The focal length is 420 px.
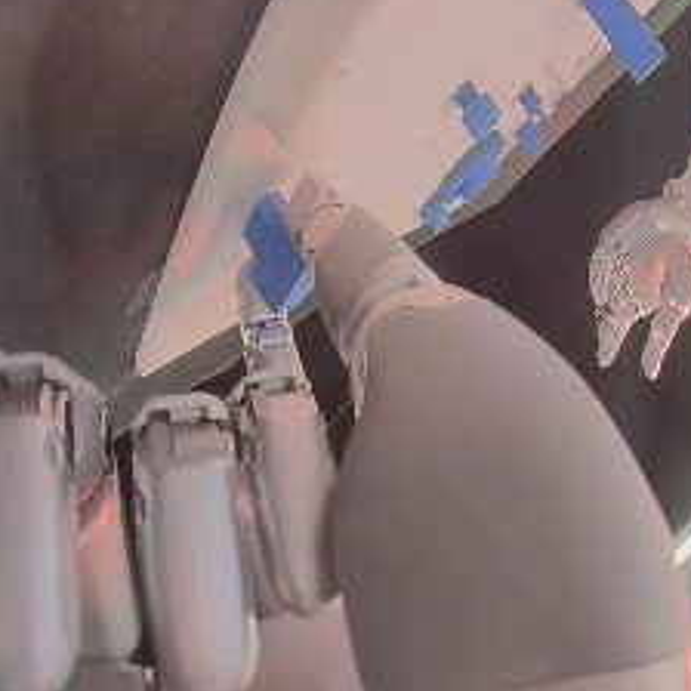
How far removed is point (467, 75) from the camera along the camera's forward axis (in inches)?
4.91

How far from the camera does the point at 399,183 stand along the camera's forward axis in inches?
8.69

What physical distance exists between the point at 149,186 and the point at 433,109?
0.091m

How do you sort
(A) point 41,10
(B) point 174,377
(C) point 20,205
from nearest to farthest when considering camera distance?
(A) point 41,10
(C) point 20,205
(B) point 174,377

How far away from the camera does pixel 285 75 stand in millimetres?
82

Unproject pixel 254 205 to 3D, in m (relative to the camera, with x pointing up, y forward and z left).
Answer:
(0.036, 0.130, 0.029)

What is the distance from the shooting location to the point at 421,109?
0.409ft

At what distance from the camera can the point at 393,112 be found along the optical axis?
4.46 inches

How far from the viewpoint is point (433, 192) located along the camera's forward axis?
0.997 feet

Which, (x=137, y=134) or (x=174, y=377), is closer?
(x=137, y=134)

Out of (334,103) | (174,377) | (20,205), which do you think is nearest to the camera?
(20,205)

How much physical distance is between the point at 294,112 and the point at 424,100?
0.053 m

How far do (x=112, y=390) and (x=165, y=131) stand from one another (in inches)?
4.71

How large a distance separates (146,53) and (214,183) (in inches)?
1.62

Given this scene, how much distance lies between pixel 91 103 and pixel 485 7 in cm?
9.7

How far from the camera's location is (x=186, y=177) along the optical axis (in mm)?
104

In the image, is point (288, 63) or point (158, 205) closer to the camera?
point (288, 63)

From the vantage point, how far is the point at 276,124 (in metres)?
0.089

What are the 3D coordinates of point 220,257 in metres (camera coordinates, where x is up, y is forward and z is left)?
(0.025, 0.144, 0.044)

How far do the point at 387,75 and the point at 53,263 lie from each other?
90 mm

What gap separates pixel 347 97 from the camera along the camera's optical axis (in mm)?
91

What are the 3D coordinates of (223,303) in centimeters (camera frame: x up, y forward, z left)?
(1.5, 17.8, 5.3)

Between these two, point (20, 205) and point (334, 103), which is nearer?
point (20, 205)
